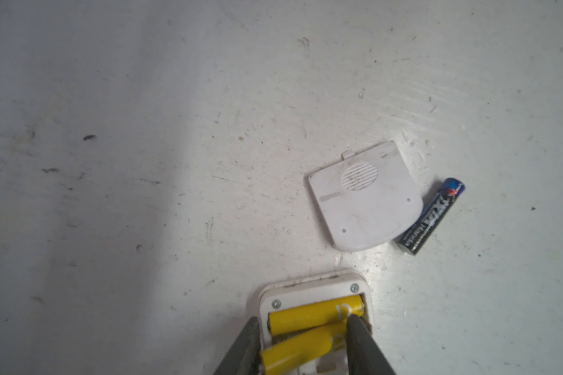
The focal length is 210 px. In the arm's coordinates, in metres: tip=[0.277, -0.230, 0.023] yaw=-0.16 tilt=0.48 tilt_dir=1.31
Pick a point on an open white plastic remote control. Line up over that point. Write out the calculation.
Open white plastic remote control: pixel (313, 291)
Going straight down, the gripper lands at: (295, 327)
Gap right in the image ≈ 0.008 m
Gap up in the image ≈ 0.015 m
Image right, in the arm's axes = (cos(yaw), sin(yaw)) = (cos(-0.16), sin(-0.16)) = (0.987, -0.159)
Image up, in the arm's axes = (-sin(yaw), cos(yaw)) = (0.159, 0.987)
Move = gap right × image right + gap up × image up = 0.008 × (0.987, -0.159) + 0.015 × (0.159, 0.987) = (0.010, 0.014) m
Goal = tip + move = (0.277, -0.230) + (0.010, 0.014) = (0.287, -0.216) m
Distance to move = √(0.010² + 0.014²) = 0.017 m
Lined up before the move (within 0.02 m)? 0.017 < 0.02, so yes
